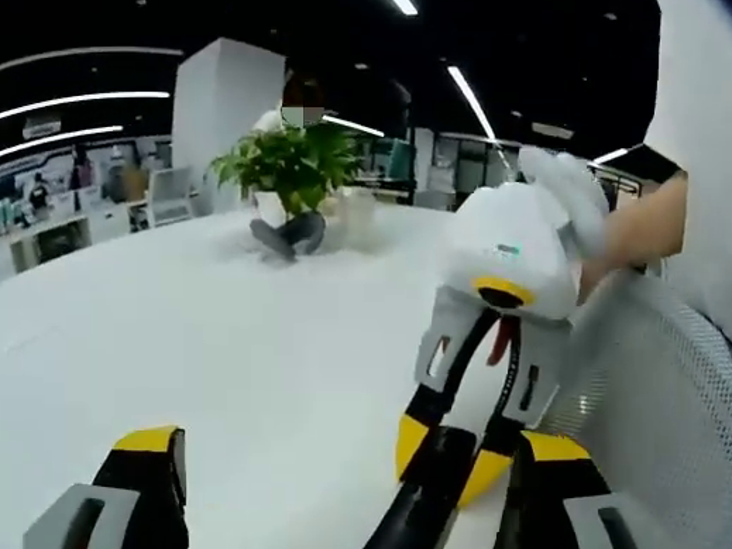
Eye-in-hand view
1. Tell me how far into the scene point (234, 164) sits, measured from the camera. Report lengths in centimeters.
60.2
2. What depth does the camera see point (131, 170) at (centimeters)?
204.1
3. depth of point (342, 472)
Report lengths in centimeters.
17.7
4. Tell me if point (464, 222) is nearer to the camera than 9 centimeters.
no
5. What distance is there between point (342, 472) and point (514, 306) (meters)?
0.159
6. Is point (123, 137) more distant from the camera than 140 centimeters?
yes
